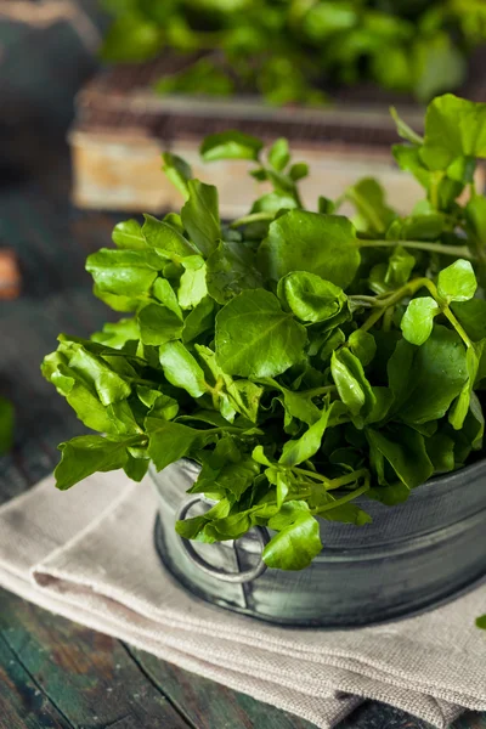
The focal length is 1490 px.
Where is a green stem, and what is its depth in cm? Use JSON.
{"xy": [420, 247], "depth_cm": 54.1}
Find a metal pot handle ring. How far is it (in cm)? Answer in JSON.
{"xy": [215, 570], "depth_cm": 53.3}
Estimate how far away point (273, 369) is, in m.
0.477
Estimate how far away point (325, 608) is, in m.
0.539
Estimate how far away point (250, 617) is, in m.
0.546
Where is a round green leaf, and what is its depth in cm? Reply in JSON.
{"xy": [311, 247], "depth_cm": 50.7}
